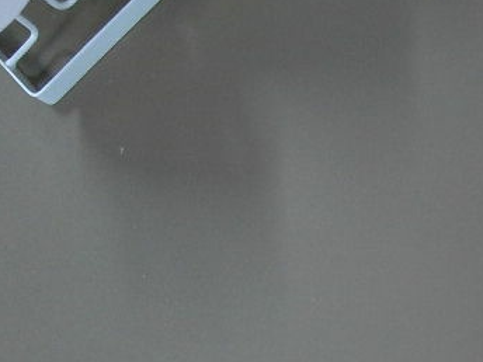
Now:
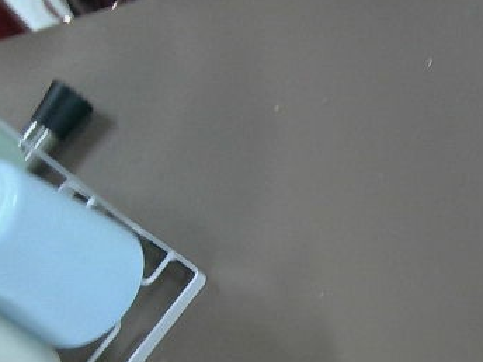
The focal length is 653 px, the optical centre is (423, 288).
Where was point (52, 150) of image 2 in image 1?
out of view
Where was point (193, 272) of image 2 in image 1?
out of view
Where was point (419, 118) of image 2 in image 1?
out of view
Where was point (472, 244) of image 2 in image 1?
out of view
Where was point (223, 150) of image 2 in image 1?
out of view
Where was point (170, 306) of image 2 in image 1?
out of view
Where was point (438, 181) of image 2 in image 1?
out of view
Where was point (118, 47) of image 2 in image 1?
out of view
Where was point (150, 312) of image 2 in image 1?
out of view
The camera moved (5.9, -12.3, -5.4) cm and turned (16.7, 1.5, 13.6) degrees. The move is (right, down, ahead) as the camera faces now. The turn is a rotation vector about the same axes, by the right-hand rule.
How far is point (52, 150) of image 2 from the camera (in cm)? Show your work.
Match in image 1: out of view, so can't triangulate
Depth ~ 49.2 cm
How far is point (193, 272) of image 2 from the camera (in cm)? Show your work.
Match in image 1: out of view, so can't triangulate
Depth ~ 44.9 cm
